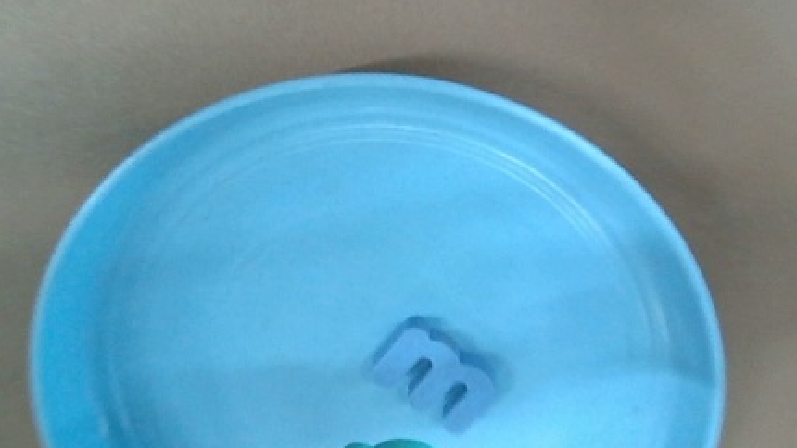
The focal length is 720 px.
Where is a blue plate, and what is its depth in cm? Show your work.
Position in the image: (230, 282)
Edges: (34, 331), (714, 316)
Span in pixels = √((714 − 34)² + (331 − 316)²) = 680 px
Actual span ≈ 18.8 cm
Distance from the camera = focal length × actual span / span in pixels = 720 × 18.8 / 680 = 19.9 cm
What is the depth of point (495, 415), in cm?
22.9
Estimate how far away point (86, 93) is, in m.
0.20
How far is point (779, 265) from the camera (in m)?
0.22
